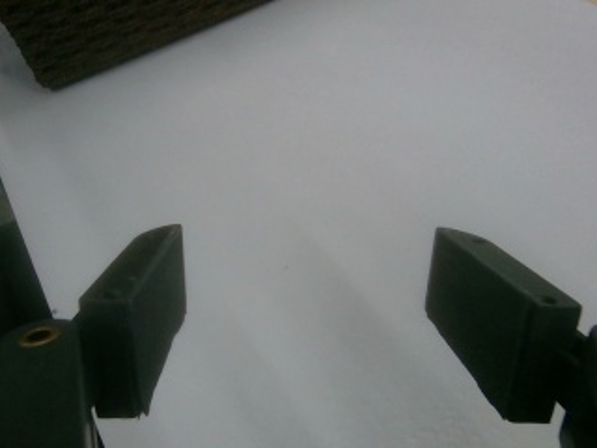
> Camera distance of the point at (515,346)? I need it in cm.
7.4
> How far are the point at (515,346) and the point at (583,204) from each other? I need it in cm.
23.4
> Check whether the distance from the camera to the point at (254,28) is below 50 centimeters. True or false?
true
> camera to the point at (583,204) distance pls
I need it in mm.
260
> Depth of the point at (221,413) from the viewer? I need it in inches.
7.7
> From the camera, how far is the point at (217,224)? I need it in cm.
25.8
